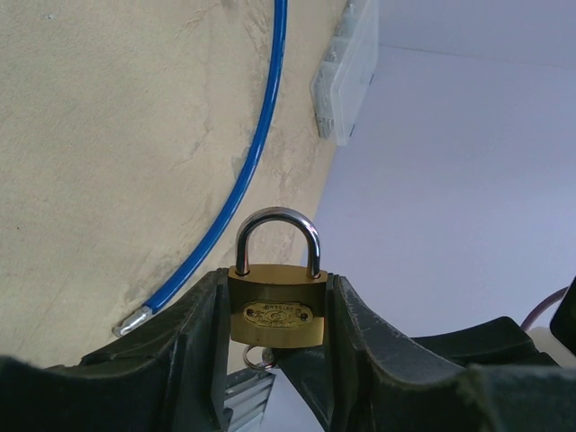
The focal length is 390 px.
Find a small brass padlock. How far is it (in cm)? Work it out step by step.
Location: (276, 292)
Edges: (273, 346), (282, 207)
Span in pixels = √((282 − 273)² + (346 − 207)²) = 139 px
Real span ≈ 4.7 cm
Distance = focal length × real span ÷ span in pixels = 390 × 4.7 ÷ 139 = 13.2 cm
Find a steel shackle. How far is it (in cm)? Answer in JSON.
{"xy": [274, 215], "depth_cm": 13.1}
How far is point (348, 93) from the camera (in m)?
0.594
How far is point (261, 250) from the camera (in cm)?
53.5
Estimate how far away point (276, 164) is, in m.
0.506
